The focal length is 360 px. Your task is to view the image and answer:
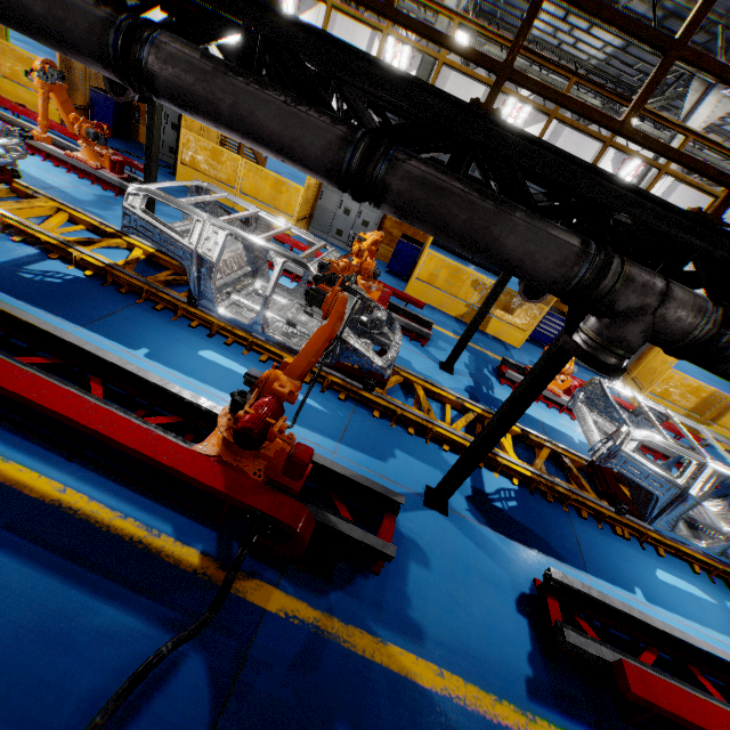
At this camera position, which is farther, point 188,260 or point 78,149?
point 78,149

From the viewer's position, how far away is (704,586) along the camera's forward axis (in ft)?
19.6

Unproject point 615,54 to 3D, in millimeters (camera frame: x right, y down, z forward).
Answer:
(9576, -11889, 13961)

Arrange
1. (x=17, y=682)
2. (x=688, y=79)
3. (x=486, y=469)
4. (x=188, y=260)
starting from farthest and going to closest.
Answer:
1. (x=688, y=79)
2. (x=486, y=469)
3. (x=188, y=260)
4. (x=17, y=682)

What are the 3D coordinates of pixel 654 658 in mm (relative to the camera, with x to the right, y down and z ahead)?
(3429, 3483, 4328)

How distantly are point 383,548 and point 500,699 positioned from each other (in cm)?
173

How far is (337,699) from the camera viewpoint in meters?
3.04

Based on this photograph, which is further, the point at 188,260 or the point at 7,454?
the point at 188,260

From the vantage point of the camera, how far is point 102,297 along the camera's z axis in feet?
19.1

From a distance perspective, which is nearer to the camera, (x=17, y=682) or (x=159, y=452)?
(x=17, y=682)

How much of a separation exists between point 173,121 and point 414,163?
42.2ft

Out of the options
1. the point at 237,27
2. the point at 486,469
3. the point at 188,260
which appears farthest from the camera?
the point at 486,469

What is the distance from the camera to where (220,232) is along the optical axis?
5.25m

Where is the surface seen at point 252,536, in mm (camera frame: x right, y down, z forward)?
(-1003, 1532, 3258)

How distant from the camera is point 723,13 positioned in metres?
9.22

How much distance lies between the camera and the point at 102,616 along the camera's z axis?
2.88 m

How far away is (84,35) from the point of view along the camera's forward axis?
280 cm

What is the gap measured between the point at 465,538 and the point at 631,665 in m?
1.92

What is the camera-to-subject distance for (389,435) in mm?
5902

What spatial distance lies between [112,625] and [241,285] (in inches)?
214

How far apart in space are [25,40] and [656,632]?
110 ft

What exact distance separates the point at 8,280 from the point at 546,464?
9395 millimetres

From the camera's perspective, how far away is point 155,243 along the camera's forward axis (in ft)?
17.8
